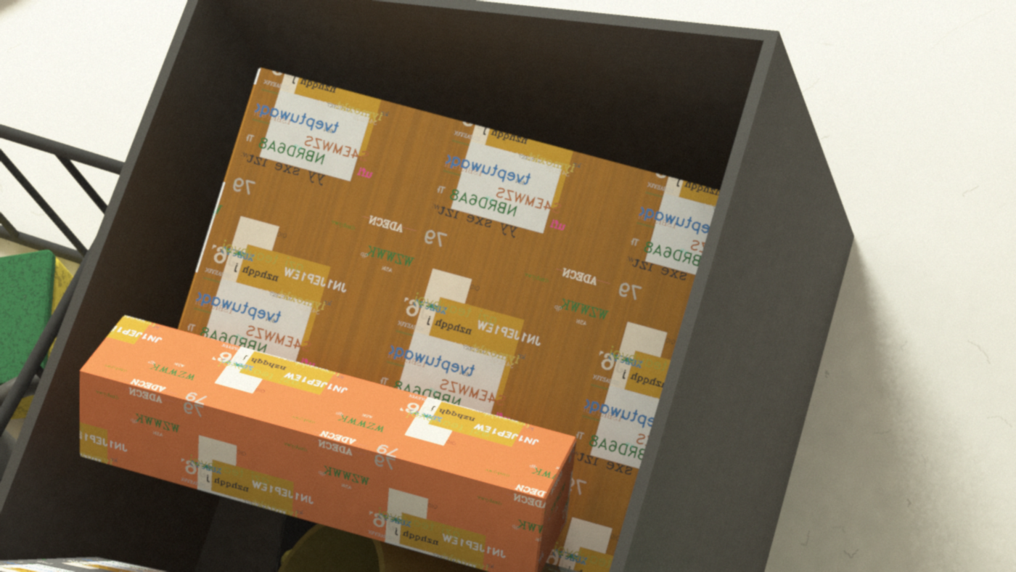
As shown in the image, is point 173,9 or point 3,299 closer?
point 3,299

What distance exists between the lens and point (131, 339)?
1092 mm

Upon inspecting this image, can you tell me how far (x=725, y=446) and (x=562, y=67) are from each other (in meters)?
0.178

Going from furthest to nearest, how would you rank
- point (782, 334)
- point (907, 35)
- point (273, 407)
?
point (907, 35), point (782, 334), point (273, 407)

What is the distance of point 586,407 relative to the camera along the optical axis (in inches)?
43.23

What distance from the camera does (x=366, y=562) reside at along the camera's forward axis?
3.818 ft

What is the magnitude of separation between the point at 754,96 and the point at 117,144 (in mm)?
412

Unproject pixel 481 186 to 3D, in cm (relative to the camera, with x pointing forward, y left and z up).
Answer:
(111.7, 1.1, 4.0)

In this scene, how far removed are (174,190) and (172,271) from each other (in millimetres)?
35

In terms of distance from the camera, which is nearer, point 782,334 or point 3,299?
point 782,334

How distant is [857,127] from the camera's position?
1273 mm

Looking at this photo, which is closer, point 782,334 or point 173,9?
point 782,334

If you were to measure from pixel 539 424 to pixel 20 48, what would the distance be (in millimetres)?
460

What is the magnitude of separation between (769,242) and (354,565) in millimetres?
217

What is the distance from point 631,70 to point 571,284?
105mm

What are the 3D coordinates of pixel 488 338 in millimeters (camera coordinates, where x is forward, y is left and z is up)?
(1105, 8, -21)

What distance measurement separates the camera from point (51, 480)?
1.135m

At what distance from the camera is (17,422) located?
132.7cm

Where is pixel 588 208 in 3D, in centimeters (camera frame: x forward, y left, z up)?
(111.3, -3.2, 3.1)

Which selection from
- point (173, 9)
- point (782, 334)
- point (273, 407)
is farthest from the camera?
point (173, 9)

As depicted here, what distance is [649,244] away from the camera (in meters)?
1.109

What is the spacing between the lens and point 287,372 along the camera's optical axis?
1.083 metres

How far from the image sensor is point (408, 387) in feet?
3.619
